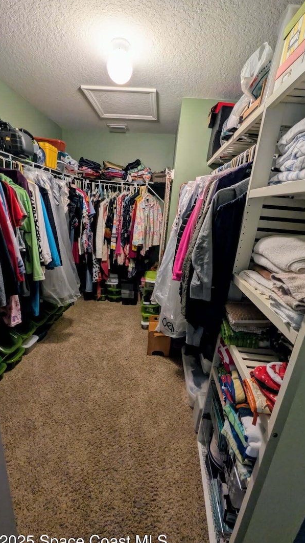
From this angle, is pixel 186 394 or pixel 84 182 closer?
pixel 186 394

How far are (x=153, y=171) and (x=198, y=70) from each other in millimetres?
1673

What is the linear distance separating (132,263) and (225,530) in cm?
245

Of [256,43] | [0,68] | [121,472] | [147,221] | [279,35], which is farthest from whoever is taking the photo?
[147,221]

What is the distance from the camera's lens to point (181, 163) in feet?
6.74

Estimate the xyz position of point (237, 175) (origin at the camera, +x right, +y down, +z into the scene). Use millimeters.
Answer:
(436, -488, 1066)

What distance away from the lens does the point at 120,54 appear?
1.38 metres

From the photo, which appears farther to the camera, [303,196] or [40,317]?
[40,317]

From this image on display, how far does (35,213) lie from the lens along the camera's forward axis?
1.65 metres

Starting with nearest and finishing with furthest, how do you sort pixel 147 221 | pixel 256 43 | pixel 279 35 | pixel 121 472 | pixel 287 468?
pixel 287 468
pixel 279 35
pixel 121 472
pixel 256 43
pixel 147 221

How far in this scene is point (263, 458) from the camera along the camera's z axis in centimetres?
56

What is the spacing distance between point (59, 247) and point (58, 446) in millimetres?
1549

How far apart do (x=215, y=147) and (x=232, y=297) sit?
53.8 inches

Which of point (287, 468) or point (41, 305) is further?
point (41, 305)

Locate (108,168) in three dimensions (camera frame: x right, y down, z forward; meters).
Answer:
(-0.64, -1.45, 2.90)

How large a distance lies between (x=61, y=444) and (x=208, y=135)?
8.89 feet

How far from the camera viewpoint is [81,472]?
105 cm

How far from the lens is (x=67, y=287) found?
7.09ft

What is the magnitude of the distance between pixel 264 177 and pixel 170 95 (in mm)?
1706

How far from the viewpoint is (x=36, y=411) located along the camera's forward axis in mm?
1350

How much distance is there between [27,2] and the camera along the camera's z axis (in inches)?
45.6

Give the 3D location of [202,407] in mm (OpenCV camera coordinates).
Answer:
(302, 839, 1231)

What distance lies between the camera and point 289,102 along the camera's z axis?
30.9 inches
